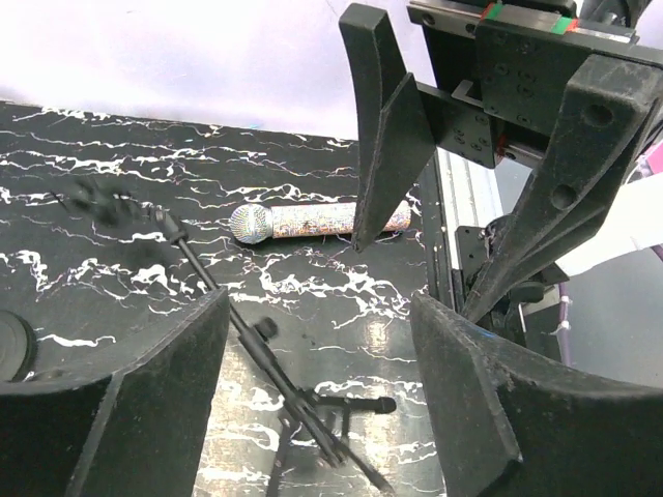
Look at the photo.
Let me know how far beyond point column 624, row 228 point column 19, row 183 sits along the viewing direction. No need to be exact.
181 mm
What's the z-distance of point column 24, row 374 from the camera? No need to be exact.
422 mm
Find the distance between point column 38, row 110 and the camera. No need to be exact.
600 mm
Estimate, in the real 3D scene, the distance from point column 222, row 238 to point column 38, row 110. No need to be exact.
360 mm
